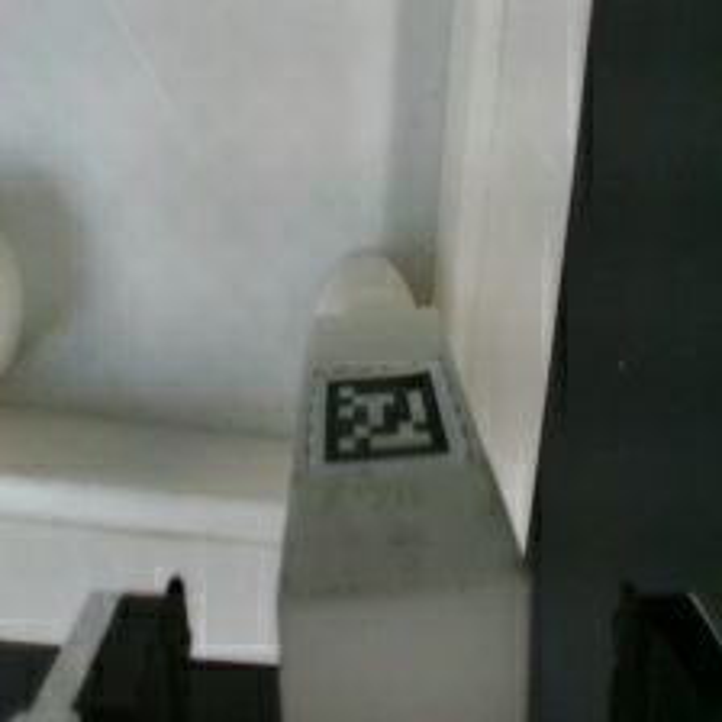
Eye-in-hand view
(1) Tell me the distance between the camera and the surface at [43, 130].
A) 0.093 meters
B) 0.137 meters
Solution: B)
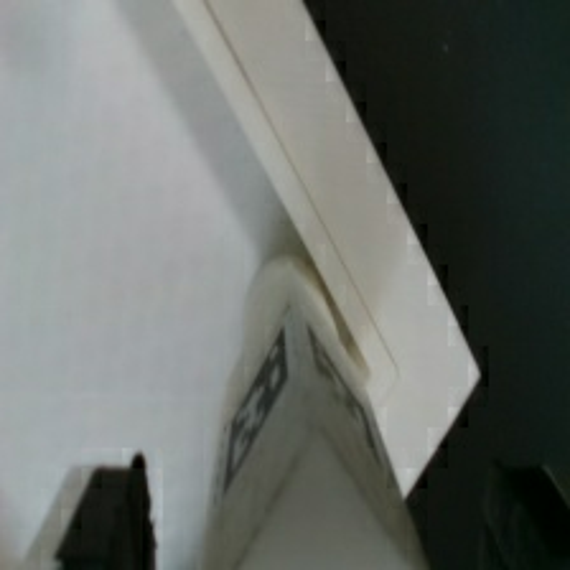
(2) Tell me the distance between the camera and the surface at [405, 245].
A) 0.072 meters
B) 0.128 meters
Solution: B)
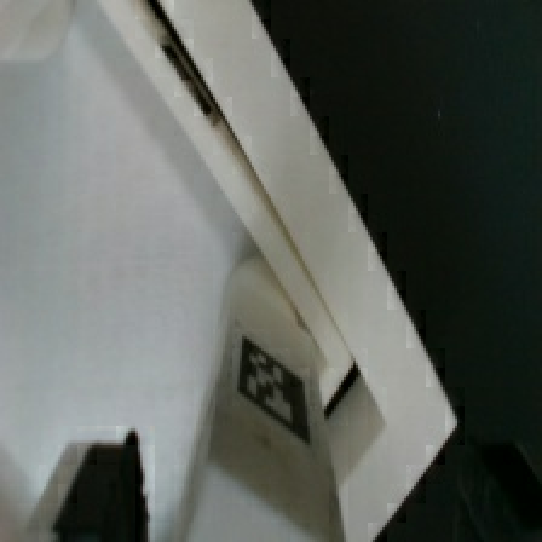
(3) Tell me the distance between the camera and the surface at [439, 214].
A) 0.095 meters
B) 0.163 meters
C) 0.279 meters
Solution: B)
